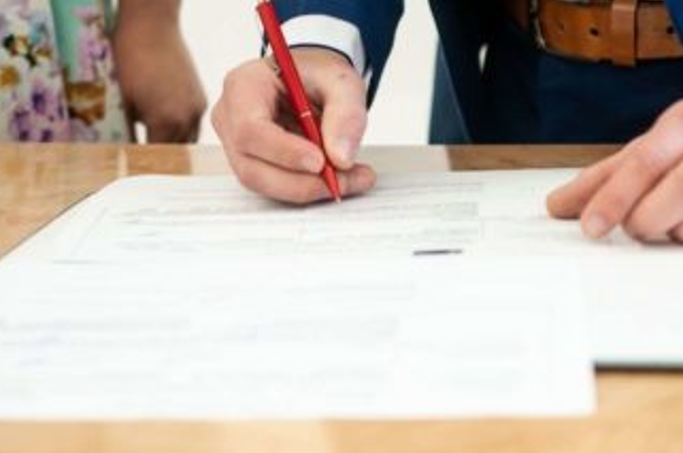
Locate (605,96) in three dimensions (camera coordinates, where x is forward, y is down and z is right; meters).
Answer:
(1.11, -0.12, 0.24)

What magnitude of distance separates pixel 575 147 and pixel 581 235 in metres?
0.26

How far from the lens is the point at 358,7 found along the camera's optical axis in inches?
40.7

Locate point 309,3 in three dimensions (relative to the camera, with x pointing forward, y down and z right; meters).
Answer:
(1.02, -0.18, -0.03)

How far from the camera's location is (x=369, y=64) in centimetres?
105

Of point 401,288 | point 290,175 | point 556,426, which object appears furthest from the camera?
point 290,175

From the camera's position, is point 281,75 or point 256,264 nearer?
point 256,264

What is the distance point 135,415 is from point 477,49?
0.73 metres

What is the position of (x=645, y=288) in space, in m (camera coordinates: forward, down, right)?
(0.64, 0.03, 0.16)

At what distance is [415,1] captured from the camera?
2663mm

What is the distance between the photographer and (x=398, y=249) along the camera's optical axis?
0.73 meters

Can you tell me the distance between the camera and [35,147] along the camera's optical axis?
1078 millimetres

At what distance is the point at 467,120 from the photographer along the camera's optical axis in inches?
49.1

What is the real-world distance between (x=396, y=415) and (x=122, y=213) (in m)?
0.37

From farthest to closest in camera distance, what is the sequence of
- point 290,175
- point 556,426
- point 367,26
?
point 367,26
point 290,175
point 556,426

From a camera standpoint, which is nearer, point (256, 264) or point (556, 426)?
point (556, 426)

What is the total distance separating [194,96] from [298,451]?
89cm

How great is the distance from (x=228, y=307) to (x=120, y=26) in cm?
78

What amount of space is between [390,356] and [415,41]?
2143 mm

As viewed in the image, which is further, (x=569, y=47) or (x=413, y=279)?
(x=569, y=47)

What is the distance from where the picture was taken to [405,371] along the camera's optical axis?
567 mm

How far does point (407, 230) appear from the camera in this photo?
0.77 meters

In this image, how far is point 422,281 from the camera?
66cm
